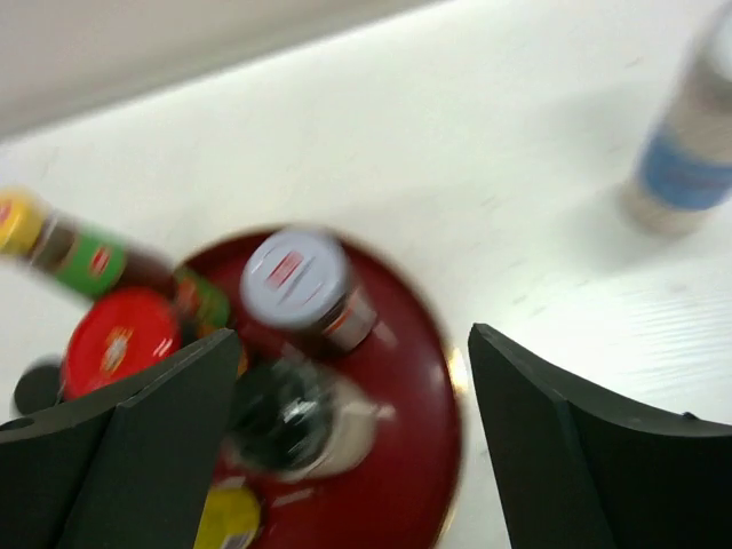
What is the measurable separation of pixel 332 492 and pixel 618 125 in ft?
1.184

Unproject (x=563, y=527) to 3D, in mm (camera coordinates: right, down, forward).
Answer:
(35, 45, 80)

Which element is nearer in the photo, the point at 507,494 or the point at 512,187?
the point at 507,494

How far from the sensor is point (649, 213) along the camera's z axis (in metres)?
0.309

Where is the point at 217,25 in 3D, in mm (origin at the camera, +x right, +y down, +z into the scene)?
(-160, -269, 475)

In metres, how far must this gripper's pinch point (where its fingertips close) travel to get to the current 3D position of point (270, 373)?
0.101

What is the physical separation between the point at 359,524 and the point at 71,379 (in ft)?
0.657

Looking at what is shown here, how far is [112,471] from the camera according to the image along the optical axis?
77 millimetres

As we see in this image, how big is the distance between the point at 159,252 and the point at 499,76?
358 mm

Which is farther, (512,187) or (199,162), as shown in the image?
(199,162)

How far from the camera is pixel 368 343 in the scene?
0.345 m

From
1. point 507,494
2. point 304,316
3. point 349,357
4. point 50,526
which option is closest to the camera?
point 50,526

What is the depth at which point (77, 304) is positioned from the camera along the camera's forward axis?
431 millimetres

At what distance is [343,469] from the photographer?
298 mm

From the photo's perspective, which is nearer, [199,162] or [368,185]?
[368,185]

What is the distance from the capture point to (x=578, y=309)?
0.320 meters

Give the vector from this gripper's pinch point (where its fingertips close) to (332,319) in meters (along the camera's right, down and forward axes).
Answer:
(-0.017, 0.006, 0.131)

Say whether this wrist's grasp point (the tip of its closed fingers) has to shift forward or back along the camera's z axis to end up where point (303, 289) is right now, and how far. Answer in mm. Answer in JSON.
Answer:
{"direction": "forward", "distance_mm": 117}

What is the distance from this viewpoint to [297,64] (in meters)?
0.474

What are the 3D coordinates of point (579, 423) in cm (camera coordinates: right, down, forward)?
(3.4, 2.4, 7.3)

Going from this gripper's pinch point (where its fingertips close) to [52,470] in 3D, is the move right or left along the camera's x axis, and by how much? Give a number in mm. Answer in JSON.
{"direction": "left", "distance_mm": 40}

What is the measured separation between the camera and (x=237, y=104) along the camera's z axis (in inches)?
18.69

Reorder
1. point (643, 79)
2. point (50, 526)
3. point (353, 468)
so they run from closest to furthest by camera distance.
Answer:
point (50, 526)
point (353, 468)
point (643, 79)

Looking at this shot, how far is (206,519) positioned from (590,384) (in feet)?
0.833

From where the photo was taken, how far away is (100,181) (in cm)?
48.4

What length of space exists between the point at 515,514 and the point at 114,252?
248 millimetres

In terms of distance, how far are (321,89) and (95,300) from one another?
301 millimetres
